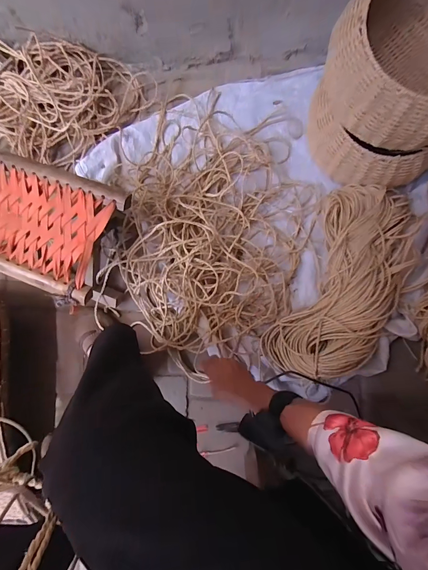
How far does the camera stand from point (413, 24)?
591mm

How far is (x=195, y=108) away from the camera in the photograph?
0.733 meters

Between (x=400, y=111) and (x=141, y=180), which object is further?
(x=141, y=180)

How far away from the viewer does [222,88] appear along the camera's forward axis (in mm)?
736

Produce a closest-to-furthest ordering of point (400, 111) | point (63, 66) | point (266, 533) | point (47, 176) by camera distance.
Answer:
1. point (266, 533)
2. point (400, 111)
3. point (47, 176)
4. point (63, 66)

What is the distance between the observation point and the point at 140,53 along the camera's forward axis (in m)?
0.711

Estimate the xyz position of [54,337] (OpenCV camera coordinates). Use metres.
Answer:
(-0.395, 0.131, 0.704)

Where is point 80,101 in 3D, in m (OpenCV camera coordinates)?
(-0.340, -0.466, 0.723)

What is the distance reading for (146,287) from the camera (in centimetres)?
69.0

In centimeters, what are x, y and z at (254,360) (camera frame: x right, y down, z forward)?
(9.3, 17.3, 65.2)

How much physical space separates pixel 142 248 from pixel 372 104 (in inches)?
20.31

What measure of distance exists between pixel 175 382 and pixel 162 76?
2.666 feet

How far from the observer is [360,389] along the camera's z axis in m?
0.678

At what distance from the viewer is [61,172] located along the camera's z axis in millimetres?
556

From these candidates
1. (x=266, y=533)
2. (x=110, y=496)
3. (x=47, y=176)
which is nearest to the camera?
(x=110, y=496)

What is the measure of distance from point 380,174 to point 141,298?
601 mm

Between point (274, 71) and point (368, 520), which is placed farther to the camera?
point (274, 71)

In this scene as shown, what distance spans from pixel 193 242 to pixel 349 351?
400 millimetres

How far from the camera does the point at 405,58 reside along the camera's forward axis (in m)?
0.586

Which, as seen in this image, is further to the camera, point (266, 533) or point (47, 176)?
point (47, 176)

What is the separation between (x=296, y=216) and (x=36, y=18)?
0.745m

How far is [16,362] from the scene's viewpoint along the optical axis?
64.6 cm

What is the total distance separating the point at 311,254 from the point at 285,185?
181 mm
